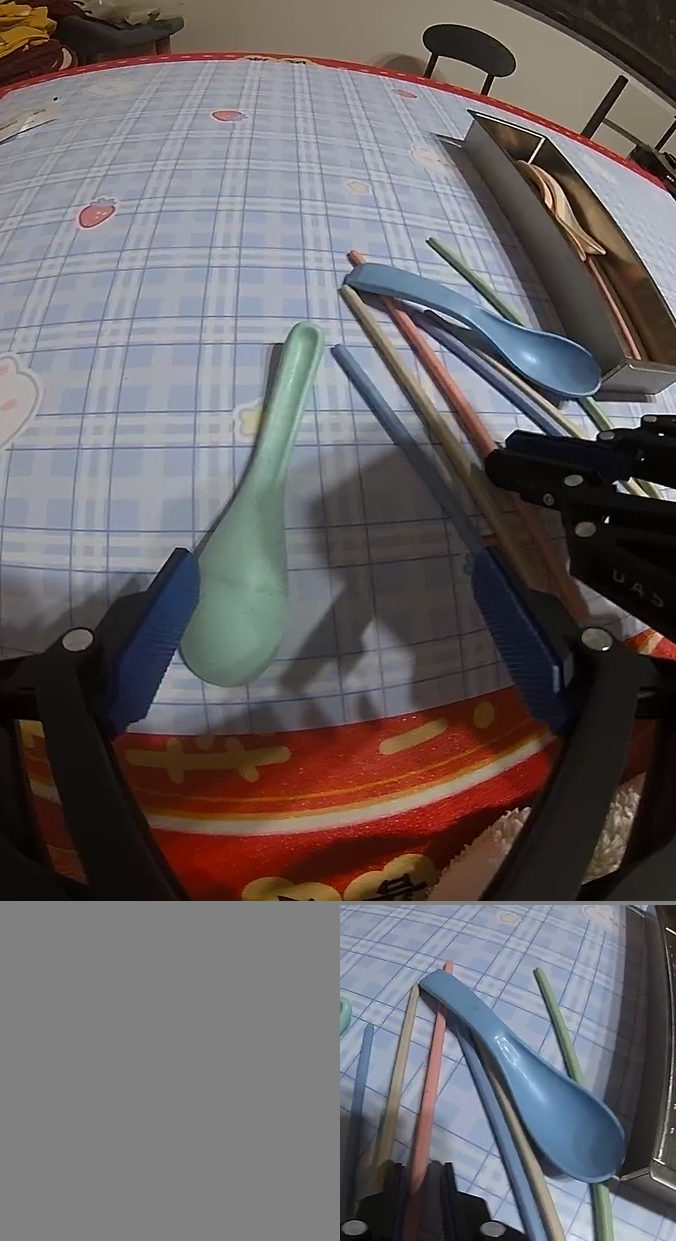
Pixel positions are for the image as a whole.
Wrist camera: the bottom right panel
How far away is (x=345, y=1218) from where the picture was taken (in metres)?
0.108

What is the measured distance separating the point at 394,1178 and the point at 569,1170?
71 millimetres

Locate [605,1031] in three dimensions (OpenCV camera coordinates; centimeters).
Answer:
(6.2, -2.5, 17.8)

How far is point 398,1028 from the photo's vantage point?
0.159 m

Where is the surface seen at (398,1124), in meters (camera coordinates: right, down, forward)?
(-0.052, 0.024, 0.134)

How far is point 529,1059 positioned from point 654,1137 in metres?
0.068

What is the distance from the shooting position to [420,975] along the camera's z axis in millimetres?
180

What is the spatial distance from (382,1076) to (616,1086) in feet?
0.417

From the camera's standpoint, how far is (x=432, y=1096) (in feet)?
0.462

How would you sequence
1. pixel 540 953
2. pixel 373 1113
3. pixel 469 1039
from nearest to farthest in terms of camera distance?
1. pixel 373 1113
2. pixel 469 1039
3. pixel 540 953

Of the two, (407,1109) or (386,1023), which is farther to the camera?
(386,1023)

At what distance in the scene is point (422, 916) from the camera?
0.213m

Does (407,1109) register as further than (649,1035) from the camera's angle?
No

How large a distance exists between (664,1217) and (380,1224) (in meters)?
0.141

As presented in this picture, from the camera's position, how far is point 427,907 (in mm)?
220

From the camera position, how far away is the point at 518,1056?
0.142m

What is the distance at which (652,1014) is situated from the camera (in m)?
0.181

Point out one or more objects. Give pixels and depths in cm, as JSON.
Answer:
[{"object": "glossy blue spoon", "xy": [544, 1092], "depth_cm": 13.8}, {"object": "matte pink chopstick", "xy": [436, 1046], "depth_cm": 15.3}]
